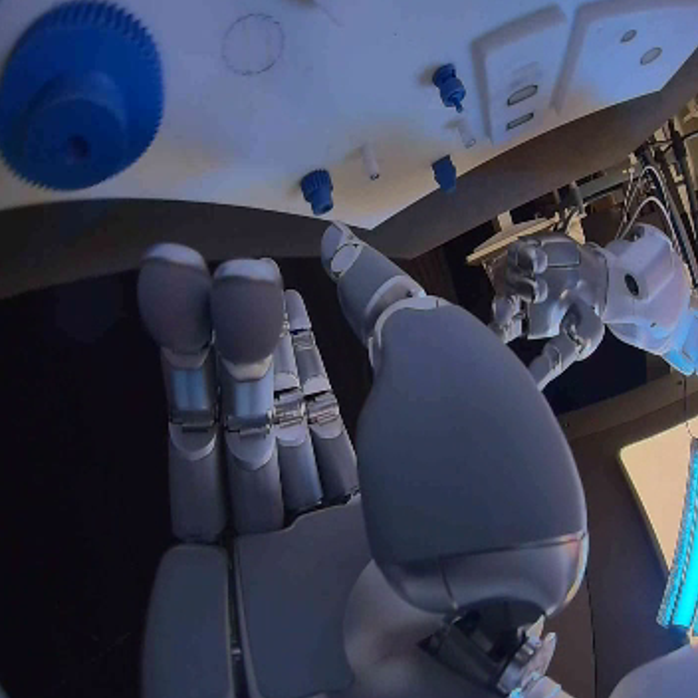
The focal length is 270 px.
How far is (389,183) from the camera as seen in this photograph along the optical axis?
229mm

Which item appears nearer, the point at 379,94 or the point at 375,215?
the point at 379,94

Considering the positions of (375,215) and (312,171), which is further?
(375,215)

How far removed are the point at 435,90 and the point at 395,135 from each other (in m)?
0.041

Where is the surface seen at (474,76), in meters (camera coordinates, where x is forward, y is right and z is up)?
(0.117, 0.073, 0.132)

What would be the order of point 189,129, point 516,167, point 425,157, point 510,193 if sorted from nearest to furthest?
point 189,129
point 425,157
point 516,167
point 510,193

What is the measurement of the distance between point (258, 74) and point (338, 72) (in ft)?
0.121

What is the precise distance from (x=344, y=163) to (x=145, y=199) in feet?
0.427

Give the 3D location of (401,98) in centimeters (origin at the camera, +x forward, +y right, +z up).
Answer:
(12.7, 2.8, 11.6)

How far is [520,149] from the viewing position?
236 millimetres

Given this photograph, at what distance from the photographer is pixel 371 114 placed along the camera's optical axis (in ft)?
0.438

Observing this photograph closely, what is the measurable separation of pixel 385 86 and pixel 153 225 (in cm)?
15.5

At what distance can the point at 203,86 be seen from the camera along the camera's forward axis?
0.077 metres

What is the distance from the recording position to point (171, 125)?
3.33 inches

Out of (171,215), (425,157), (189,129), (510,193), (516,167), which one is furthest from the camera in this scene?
(510,193)

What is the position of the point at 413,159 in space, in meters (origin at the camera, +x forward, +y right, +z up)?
(0.200, 0.053, 0.128)

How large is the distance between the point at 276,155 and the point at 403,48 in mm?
83

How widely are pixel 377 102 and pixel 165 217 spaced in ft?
0.463

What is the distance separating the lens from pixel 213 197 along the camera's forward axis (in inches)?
5.72

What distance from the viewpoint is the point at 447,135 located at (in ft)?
0.583

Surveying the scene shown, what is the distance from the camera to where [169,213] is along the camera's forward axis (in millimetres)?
142

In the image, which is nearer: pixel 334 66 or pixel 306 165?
pixel 334 66

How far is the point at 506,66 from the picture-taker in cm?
10.2
